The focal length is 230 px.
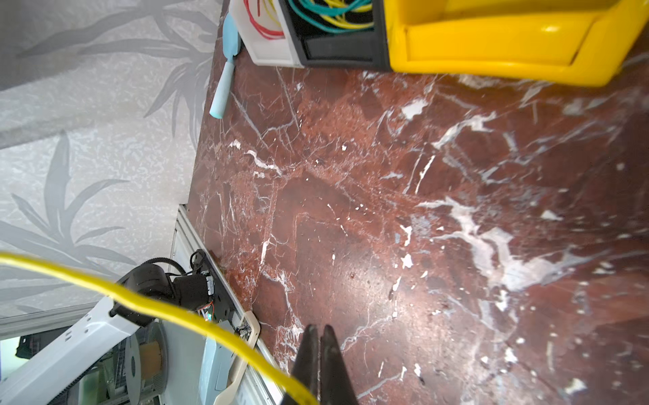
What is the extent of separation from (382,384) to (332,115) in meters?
0.261

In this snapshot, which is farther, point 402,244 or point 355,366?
point 355,366

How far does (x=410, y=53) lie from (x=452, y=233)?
0.127m

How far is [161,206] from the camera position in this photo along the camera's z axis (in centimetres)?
66.1

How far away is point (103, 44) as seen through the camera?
0.479 meters

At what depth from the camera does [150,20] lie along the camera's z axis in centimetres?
51.0

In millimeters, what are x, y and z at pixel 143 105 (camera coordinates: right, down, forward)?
(-420, -225, 555)

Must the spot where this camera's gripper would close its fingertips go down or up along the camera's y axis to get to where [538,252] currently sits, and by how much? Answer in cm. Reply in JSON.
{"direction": "up", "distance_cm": 2.2}

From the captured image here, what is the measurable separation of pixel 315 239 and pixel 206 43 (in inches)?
23.60

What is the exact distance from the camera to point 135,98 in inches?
21.27

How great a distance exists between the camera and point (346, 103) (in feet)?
0.835

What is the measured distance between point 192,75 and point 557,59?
69.8 cm

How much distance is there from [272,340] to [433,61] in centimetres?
35.3

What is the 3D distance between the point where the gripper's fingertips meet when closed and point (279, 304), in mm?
246

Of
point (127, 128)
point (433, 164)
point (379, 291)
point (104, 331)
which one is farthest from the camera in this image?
point (127, 128)

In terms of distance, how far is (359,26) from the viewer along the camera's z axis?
0.655 feet

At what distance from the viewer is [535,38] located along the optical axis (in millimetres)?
116

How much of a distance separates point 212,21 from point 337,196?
1.997 ft

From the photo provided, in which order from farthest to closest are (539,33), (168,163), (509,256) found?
(168,163)
(509,256)
(539,33)

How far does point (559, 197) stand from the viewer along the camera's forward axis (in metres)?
0.136

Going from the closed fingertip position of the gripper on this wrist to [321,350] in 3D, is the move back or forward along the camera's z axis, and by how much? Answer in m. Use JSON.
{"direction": "back", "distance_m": 0.017}

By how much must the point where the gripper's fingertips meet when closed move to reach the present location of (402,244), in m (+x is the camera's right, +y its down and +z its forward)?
(0.077, -0.017, 0.106)

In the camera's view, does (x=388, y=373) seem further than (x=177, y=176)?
No

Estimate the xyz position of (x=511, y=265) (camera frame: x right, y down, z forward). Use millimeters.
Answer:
(128, 38, 149)

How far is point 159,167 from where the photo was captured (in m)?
0.625

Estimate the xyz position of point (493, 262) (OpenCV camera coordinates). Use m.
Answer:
(0.122, 0.037, 0.156)

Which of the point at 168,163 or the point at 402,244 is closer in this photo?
the point at 402,244
